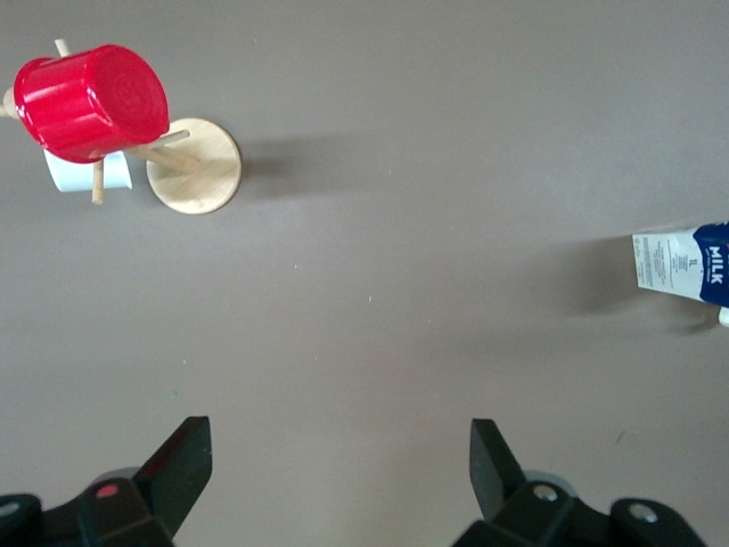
Prompt: Could you estimate how far pixel (408,480) is from the camera?
Response: 61.8 cm

Prompt: How far back from the lens is the red ribbed cup at (91,100)?
Response: 28.6 cm

Prompt: Of pixel (175,507) and pixel (698,370), which is a longer way from the camera?
Response: pixel (698,370)

Prompt: Length of the straight line joining pixel (230,84) and the red ribbed cup at (91,100)?
Response: 31.9 cm

Prompt: what depth is pixel (652,433) at
Response: 60.0 cm

Prompt: Can you tell how far pixel (230,84) is from the camera?
Response: 57.4 cm

Prompt: For this image, determine the depth of pixel (127,464).
Response: 63.1 cm

